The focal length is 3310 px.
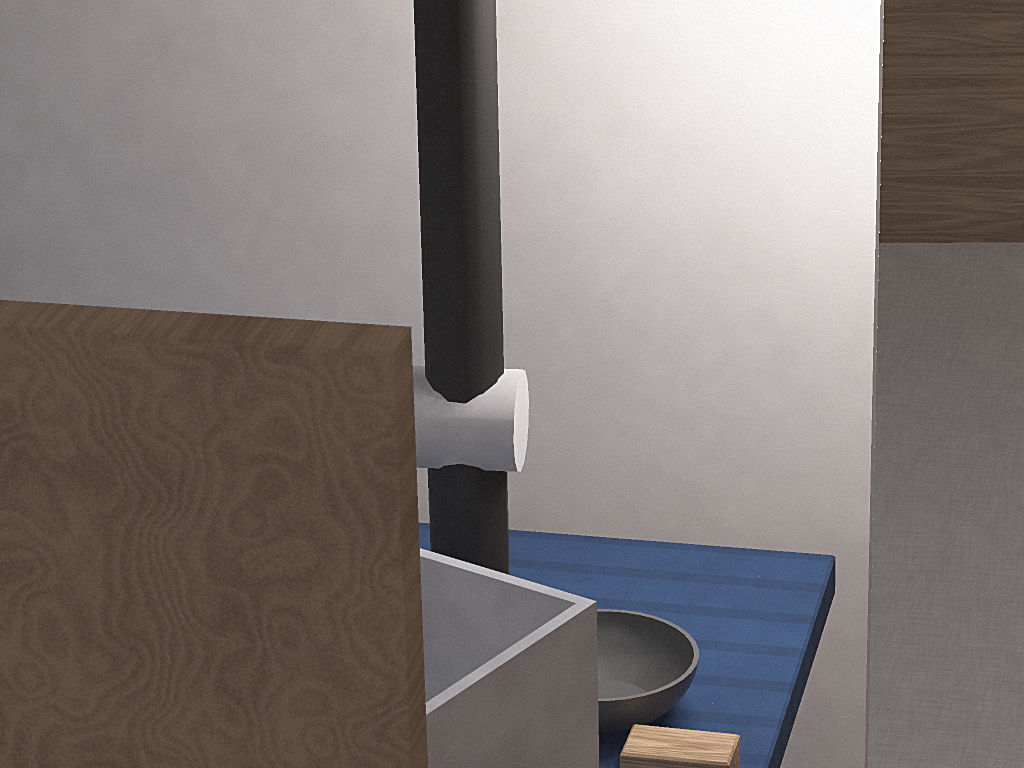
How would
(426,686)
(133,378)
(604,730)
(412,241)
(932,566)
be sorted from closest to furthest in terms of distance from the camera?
(133,378) < (426,686) < (604,730) < (412,241) < (932,566)

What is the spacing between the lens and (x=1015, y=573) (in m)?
3.485

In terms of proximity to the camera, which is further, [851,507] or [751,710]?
[851,507]

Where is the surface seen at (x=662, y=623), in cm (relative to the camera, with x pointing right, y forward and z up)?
(9.0, 198.6, -14.4)

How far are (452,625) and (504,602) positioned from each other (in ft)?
0.130

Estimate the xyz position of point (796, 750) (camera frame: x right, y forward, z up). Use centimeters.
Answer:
(20.0, 232.5, -25.7)

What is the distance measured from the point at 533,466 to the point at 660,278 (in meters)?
0.171

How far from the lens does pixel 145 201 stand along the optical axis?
227.4 centimetres

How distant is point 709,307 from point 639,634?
299 millimetres

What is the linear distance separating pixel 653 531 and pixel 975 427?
1613 millimetres

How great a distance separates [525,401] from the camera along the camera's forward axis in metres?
1.991

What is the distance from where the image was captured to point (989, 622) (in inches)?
133.20

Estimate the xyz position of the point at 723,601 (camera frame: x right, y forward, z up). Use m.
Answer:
(0.134, 2.093, -0.137)

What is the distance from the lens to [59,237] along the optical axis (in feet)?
7.547

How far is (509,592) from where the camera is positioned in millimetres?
1633

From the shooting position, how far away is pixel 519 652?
1.563m

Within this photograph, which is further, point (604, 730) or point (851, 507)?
point (851, 507)

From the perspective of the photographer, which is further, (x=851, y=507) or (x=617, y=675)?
(x=851, y=507)

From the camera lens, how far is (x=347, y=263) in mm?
2258

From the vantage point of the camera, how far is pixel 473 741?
154.7cm

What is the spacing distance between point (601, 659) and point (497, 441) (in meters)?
0.154

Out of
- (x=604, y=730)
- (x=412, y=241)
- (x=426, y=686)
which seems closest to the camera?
(x=426, y=686)

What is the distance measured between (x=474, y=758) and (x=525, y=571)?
59.2cm
